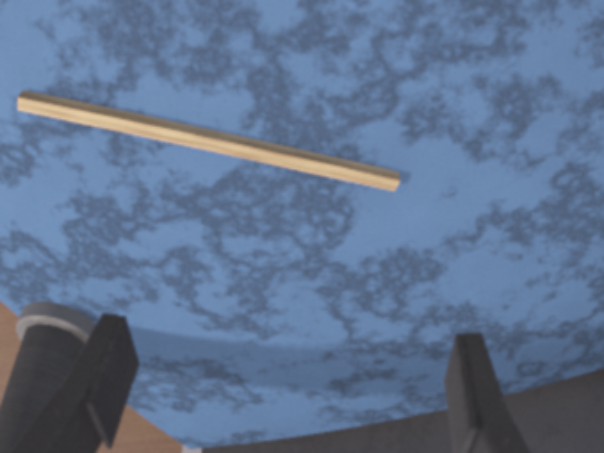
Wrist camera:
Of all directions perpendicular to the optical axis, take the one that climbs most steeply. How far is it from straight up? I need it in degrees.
About 44°.
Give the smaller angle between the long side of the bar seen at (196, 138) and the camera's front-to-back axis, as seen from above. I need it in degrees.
About 77°.
